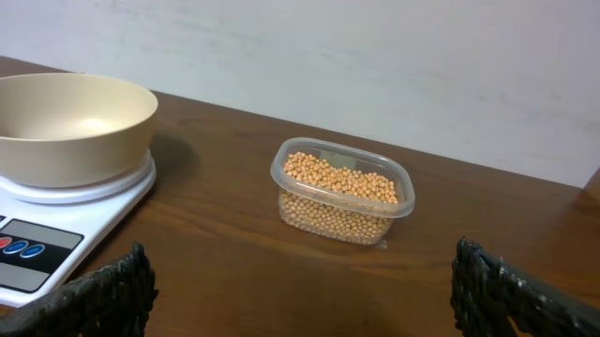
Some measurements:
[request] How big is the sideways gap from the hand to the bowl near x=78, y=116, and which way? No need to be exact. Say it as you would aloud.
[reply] left: twenty-six centimetres
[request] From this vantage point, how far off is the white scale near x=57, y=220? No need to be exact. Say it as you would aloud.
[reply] twenty-seven centimetres
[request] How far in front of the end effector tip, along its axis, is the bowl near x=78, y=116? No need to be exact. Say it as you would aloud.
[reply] twenty-eight centimetres
